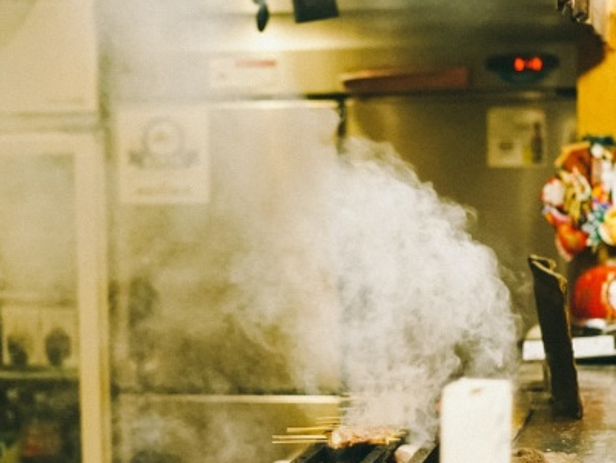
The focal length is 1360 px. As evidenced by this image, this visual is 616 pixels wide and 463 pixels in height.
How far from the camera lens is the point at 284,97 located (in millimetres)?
7211

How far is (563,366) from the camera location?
428cm

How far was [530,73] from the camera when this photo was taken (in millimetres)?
7079

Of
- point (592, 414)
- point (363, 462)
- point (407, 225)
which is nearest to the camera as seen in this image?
point (363, 462)

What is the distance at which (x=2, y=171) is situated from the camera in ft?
23.4

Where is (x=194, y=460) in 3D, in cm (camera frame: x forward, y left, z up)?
(723, 61, -122)

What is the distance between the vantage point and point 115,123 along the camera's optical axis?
23.9ft

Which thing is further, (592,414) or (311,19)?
(311,19)

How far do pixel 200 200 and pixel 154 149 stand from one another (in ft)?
1.21

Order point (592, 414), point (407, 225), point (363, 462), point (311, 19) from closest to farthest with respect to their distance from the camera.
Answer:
point (363, 462)
point (592, 414)
point (311, 19)
point (407, 225)

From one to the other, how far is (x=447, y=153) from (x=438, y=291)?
71cm

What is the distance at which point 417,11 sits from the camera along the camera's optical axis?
7.10 m

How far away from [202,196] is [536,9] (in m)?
1.98

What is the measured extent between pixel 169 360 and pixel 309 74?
1.67 meters

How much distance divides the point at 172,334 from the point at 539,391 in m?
2.69

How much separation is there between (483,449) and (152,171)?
536cm

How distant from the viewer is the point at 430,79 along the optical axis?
7010 millimetres

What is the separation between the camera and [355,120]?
7.10 meters

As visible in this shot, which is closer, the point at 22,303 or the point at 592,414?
the point at 592,414

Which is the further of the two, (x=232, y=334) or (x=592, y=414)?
(x=232, y=334)

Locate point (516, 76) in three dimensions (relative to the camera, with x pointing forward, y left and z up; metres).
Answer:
(7.09, -1.08, 0.80)

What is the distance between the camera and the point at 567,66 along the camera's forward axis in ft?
23.4

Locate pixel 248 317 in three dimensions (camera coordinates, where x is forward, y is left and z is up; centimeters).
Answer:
(714, 31, -45)
